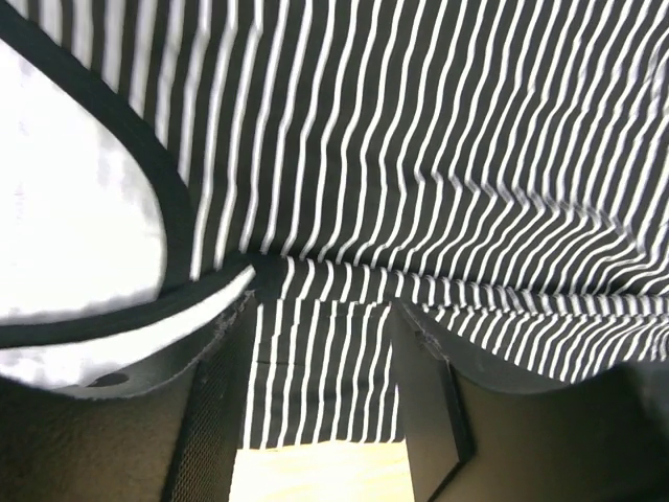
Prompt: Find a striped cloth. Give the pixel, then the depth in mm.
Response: x=324, y=366, 222 mm

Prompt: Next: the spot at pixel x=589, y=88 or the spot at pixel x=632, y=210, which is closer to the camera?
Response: spot at pixel x=589, y=88

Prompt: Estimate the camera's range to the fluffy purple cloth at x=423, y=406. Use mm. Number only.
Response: Not visible

